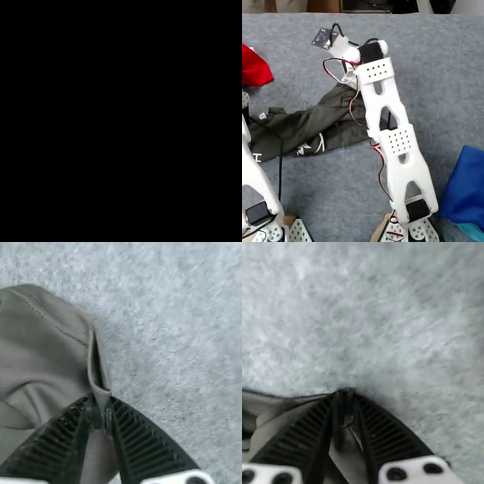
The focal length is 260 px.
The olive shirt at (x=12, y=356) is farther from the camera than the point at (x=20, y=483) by 3.2 inches.
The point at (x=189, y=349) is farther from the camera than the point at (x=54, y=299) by 1.6 inches.
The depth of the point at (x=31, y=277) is 6.7 inches.
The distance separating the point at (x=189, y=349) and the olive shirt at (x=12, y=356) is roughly 4.9 inches.
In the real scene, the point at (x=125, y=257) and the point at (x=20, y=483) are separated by 6.0 inches, point to point.
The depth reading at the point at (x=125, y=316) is 7.3 inches.
